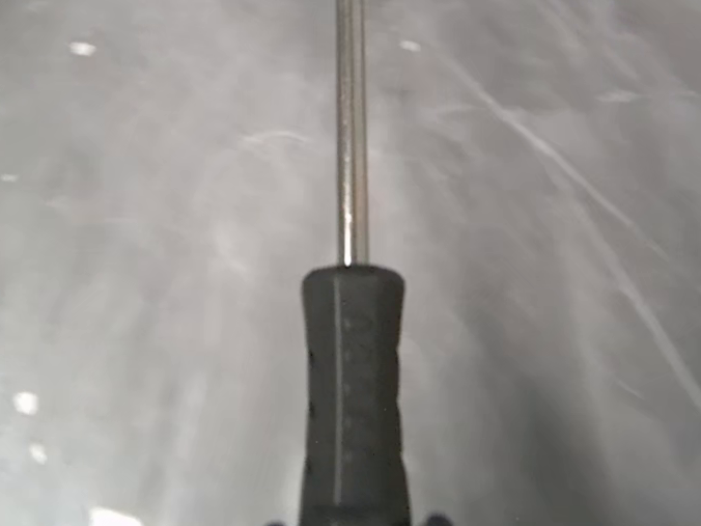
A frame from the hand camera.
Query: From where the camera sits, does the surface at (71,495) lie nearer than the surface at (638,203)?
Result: yes
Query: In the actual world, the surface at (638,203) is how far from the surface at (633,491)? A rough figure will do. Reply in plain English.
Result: Just about 7 cm.
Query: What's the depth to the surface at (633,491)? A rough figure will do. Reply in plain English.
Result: Roughly 17 cm.
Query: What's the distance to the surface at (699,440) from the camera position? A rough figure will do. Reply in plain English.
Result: Looks like 17 cm.
